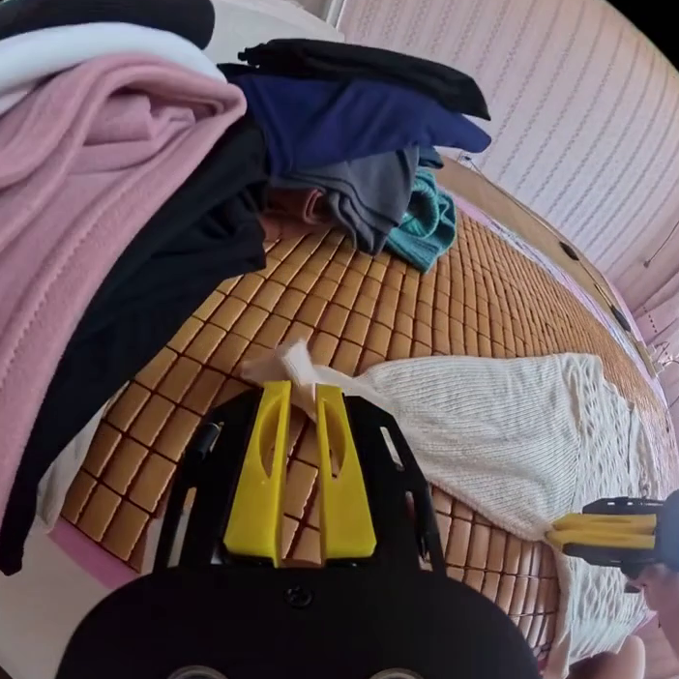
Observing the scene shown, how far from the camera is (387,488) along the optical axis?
0.234ft

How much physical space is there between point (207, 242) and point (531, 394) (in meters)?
0.457

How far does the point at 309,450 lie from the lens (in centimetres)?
23.2

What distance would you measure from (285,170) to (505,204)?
4.714 ft

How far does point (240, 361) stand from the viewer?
27.0cm

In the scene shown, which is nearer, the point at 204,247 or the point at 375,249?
the point at 204,247

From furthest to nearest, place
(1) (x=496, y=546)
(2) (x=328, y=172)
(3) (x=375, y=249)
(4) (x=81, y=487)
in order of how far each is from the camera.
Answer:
(3) (x=375, y=249)
(2) (x=328, y=172)
(1) (x=496, y=546)
(4) (x=81, y=487)

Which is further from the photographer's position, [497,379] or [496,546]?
[497,379]

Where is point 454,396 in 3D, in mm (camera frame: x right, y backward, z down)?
(140, -312, 64)

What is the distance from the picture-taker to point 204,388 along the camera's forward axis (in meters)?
0.241

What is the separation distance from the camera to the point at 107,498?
151 millimetres

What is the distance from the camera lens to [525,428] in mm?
318

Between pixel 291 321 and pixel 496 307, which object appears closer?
pixel 291 321

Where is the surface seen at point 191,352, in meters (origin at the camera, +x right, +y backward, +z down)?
(-0.155, -0.259, 0.010)

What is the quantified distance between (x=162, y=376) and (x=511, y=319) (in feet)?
1.904

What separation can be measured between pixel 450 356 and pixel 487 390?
0.068 metres

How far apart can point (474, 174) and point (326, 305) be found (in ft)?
5.588

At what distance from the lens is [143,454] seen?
0.185 metres

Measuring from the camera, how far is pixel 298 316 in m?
0.328

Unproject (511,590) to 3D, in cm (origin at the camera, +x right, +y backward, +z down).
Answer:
(20.9, -18.8, 26.8)

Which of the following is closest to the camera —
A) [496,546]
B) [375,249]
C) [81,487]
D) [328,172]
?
[81,487]

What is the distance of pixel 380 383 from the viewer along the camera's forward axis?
0.960 ft

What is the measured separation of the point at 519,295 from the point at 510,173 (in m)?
1.532
